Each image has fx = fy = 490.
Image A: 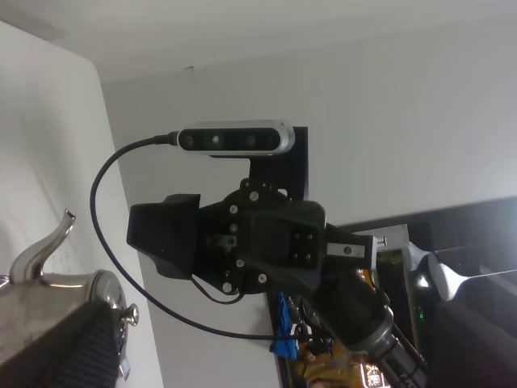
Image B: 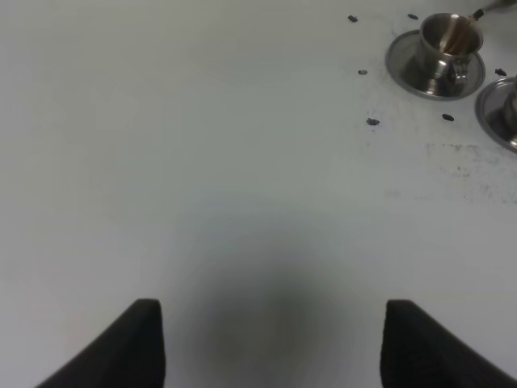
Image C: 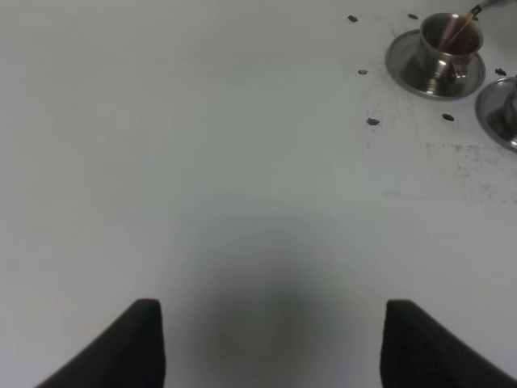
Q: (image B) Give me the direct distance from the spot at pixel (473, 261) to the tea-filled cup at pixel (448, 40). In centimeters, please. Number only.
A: 21.3
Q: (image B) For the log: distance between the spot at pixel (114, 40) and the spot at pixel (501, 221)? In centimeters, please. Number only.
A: 38.5
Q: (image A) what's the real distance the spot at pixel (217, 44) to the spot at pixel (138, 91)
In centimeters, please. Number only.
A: 17.5
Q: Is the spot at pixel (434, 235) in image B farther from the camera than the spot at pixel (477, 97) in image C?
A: no
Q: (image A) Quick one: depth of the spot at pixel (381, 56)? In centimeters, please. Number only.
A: 84.0
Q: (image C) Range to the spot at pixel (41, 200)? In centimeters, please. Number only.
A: 37.9
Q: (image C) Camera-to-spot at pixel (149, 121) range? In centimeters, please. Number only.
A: 42.7
